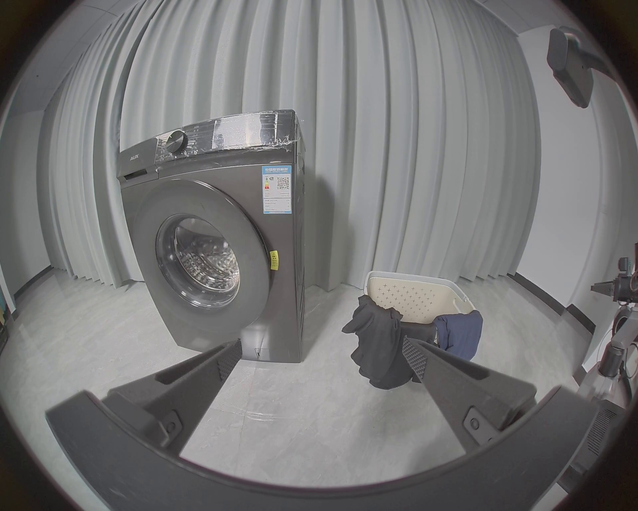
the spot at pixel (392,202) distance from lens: 94.1 centimeters
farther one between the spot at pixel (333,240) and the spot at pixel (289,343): the spot at pixel (333,240)
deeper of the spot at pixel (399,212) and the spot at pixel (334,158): the spot at pixel (399,212)
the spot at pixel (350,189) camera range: 93.9 centimeters
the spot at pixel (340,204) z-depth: 91.1 centimeters
